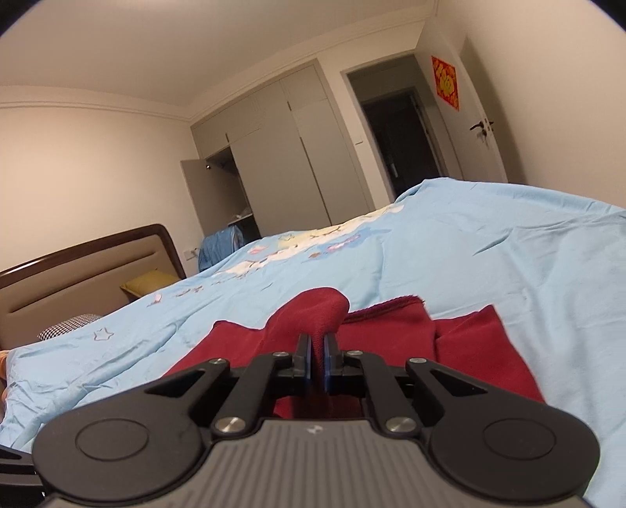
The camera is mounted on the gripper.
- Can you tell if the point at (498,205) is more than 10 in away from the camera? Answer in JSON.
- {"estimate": true}
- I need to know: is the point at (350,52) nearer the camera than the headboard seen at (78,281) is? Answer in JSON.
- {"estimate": false}
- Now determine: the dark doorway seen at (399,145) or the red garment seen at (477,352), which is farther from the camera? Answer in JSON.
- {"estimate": "dark doorway"}
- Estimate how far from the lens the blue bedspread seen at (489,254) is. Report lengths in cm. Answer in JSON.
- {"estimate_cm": 34.1}
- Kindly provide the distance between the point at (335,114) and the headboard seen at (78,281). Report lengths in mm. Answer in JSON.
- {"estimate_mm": 2760}
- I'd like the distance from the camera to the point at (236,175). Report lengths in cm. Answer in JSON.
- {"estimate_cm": 381.3}
